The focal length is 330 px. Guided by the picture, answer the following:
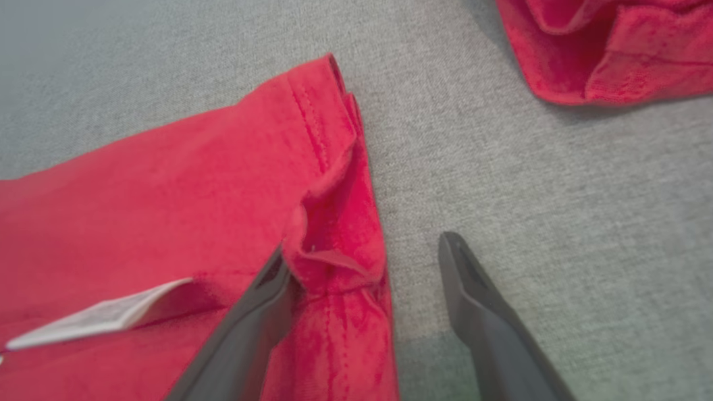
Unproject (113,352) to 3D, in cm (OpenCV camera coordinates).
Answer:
(-7.4, 4.6, 10.0)

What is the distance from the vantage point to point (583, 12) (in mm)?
81

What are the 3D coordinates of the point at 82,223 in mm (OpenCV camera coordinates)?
(-98, 8, 118)

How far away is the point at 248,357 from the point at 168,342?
0.05 meters

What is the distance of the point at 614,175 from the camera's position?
0.09 m

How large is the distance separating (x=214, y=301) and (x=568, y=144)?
0.12 meters

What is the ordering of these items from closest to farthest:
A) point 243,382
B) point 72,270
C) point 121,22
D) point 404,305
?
1. point 243,382
2. point 404,305
3. point 72,270
4. point 121,22

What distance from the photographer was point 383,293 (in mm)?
92

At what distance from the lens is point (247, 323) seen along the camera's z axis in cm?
7.0

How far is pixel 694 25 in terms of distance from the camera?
0.260ft

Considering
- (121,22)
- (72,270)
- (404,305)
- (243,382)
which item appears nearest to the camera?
(243,382)

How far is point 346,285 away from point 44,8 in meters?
0.77

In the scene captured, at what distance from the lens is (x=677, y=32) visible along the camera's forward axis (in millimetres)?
79

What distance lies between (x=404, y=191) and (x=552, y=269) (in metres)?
0.05

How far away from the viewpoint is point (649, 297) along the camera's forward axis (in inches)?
3.02

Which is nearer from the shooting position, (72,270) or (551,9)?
(551,9)

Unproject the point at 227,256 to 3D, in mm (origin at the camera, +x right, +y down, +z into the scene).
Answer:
(-40, 17, 103)

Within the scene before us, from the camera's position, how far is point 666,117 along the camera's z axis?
93mm

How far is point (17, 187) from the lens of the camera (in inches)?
5.35

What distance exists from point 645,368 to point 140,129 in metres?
0.20

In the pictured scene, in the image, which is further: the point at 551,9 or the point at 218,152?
the point at 218,152

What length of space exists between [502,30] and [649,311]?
0.10m

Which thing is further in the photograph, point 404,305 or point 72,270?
point 72,270
